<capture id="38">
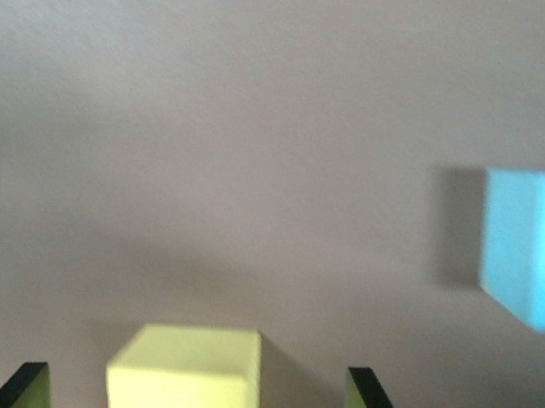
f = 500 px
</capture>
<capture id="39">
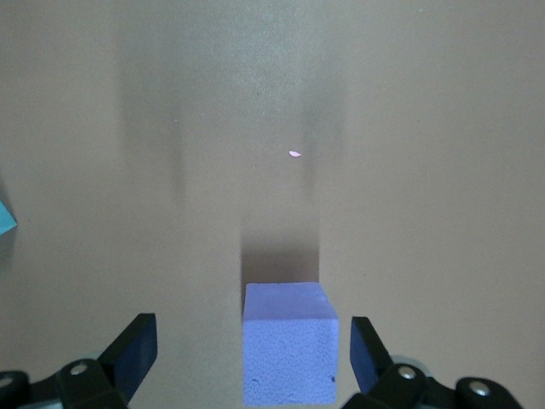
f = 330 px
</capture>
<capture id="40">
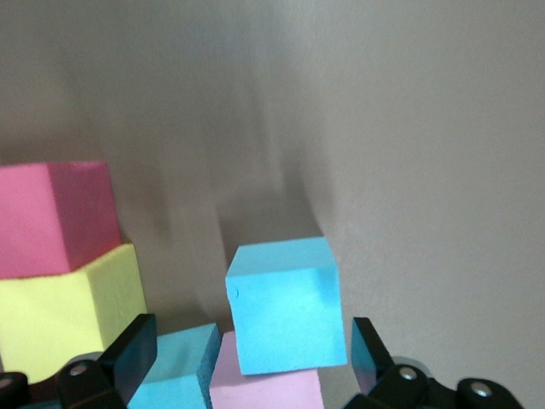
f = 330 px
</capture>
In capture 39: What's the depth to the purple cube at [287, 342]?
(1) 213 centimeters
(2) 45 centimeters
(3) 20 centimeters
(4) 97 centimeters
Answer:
3
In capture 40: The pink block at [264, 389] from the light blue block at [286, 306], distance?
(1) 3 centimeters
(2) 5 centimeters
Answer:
2
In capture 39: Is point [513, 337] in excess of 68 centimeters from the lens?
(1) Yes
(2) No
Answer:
2
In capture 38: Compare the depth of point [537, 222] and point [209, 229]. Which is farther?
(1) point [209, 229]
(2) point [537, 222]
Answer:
1
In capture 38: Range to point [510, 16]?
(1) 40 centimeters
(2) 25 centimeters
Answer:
2
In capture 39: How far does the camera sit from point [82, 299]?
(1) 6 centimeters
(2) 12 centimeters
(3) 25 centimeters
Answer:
3
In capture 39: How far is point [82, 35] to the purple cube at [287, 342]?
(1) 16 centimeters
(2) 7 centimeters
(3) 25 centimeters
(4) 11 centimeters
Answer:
3
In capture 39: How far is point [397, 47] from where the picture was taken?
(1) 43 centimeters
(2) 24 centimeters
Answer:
2
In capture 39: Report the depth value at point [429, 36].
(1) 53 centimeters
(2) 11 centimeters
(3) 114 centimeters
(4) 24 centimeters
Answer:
4
